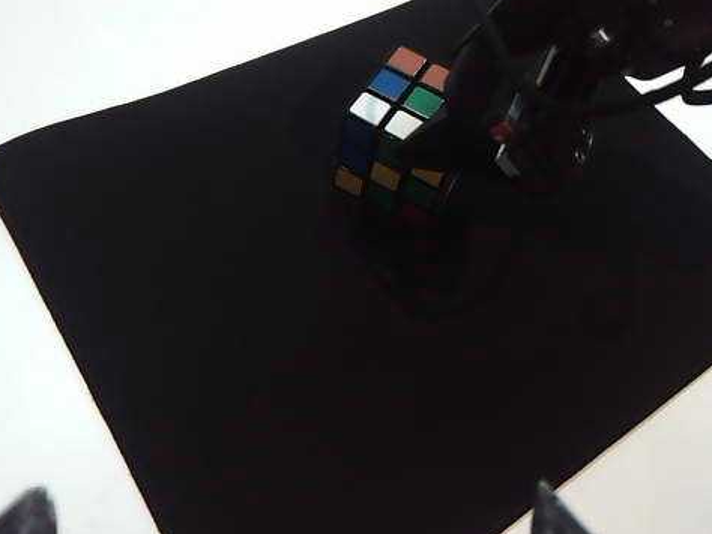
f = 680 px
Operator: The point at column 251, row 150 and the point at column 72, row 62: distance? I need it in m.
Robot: 0.118 m.
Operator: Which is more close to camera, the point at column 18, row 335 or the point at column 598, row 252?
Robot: The point at column 18, row 335.
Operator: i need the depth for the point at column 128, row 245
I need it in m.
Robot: 0.334 m.
